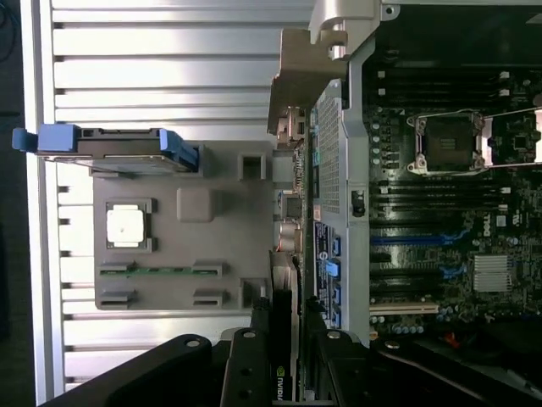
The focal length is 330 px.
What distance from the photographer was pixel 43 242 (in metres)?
0.412

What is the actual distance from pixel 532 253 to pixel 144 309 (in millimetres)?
486

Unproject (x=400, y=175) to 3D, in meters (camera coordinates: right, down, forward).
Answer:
(0.157, -0.038, 0.401)

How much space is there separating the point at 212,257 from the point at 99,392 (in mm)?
344

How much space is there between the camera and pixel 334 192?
294 millimetres

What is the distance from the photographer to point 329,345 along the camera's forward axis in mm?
101

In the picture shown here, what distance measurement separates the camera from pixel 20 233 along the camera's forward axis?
1314 mm

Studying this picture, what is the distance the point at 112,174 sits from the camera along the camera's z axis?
369 millimetres

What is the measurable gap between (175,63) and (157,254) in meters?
0.239

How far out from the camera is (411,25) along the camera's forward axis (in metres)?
0.289

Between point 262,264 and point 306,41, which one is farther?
point 262,264

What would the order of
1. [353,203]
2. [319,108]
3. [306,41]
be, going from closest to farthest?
[306,41], [353,203], [319,108]

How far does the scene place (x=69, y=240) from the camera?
0.415m

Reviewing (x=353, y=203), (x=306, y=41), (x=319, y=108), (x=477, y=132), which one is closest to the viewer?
(x=306, y=41)

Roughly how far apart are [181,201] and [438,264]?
1.045 ft

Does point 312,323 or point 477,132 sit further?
point 477,132

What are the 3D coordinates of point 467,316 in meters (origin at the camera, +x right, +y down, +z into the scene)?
(0.244, 0.135, 0.407)

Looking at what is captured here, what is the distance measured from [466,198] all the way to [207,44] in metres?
0.370

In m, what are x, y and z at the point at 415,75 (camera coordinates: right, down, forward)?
(0.174, -0.158, 0.397)

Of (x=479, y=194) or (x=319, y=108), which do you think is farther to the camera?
(x=479, y=194)

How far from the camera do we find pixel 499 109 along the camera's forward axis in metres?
0.401

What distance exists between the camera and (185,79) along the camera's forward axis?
412 mm

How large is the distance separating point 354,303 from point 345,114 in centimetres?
14.7
